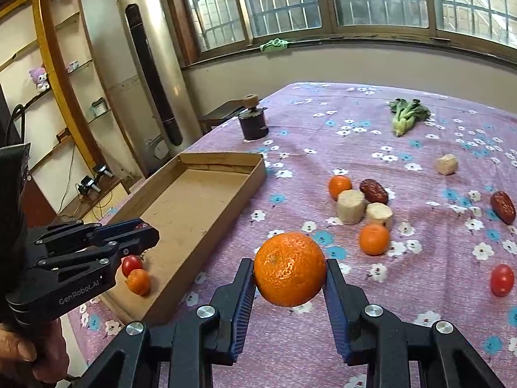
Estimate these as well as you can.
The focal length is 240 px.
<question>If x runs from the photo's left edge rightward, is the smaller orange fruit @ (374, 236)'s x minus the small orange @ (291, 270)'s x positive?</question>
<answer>Yes</answer>
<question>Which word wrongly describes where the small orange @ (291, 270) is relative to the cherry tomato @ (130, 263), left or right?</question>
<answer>Left</answer>
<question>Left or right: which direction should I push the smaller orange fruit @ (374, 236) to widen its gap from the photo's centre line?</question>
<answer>Right</answer>
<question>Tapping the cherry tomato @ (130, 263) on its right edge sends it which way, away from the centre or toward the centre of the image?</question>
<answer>Away from the centre</answer>
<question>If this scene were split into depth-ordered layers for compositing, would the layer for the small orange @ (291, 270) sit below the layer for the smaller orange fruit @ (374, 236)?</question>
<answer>No</answer>
